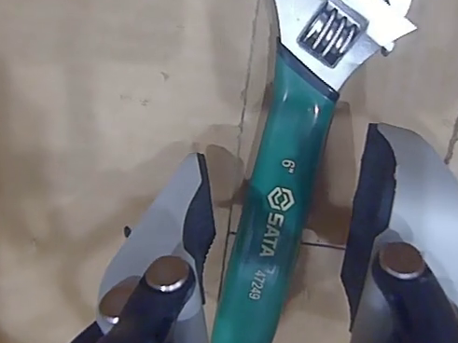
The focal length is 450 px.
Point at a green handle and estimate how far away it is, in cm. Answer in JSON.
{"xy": [295, 129], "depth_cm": 12.6}
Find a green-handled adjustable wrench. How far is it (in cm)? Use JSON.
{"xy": [337, 16], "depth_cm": 11.4}
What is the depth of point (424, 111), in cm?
13.1
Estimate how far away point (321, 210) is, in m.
0.145
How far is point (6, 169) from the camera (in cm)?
14.0
